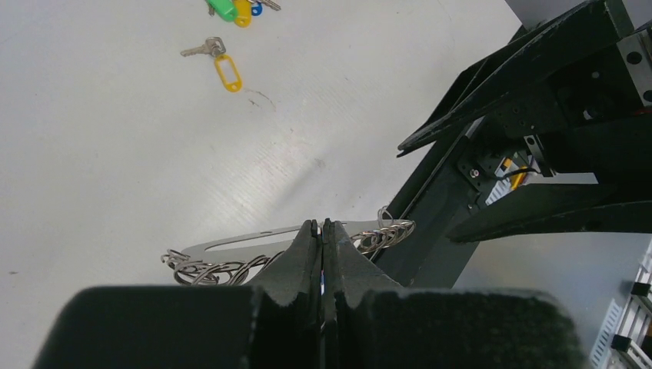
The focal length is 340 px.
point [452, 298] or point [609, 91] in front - Point [452, 298].
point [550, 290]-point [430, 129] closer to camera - Point [430, 129].
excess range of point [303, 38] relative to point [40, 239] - 5.0 inches.
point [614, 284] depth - 26.2 inches.
